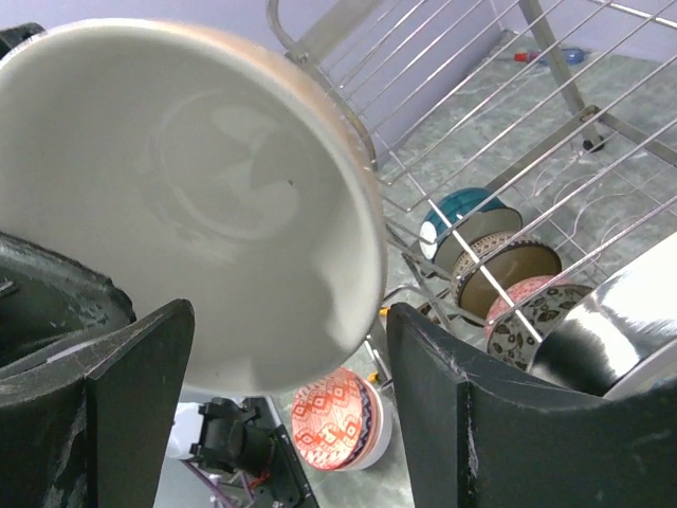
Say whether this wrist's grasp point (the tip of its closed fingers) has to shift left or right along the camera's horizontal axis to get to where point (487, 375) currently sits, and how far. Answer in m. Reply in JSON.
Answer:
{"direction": "right", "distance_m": 0.043}

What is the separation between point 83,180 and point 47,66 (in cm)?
4.3

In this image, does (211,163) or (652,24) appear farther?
(652,24)

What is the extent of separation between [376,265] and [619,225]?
52.1 cm

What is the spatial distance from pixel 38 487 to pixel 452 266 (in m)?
0.475

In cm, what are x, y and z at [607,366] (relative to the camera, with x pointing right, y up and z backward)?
(5.7, -2.4, -10.2)

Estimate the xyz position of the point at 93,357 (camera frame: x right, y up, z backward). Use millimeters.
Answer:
(-50, -21, -90)

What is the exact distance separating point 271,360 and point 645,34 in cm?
69.3

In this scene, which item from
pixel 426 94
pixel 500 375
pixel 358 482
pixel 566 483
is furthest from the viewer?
pixel 426 94

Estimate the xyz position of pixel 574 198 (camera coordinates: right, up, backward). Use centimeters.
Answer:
(29.1, 6.9, -58.4)

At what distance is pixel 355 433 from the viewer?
50.5cm

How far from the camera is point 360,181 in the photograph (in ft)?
0.328

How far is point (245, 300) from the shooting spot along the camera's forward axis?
0.158 metres

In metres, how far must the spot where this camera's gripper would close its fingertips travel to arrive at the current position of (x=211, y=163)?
0.054

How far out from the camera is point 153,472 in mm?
111

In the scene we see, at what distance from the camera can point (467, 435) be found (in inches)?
3.07

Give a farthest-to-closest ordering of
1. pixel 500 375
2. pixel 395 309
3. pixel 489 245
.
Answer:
pixel 489 245, pixel 395 309, pixel 500 375

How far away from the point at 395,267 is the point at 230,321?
0.561m

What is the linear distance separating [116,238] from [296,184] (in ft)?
0.201

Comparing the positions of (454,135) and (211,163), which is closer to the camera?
(211,163)

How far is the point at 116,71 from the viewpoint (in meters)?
0.110

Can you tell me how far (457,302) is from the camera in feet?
1.569

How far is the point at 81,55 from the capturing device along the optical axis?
99 mm

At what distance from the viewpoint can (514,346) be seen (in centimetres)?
41.4

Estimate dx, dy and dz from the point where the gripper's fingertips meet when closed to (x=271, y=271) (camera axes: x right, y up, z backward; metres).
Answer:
(-0.007, 0.012, -0.009)

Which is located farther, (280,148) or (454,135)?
(454,135)

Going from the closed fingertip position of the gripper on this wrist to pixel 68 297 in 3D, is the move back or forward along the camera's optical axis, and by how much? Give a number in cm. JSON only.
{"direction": "back", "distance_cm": 2.7}
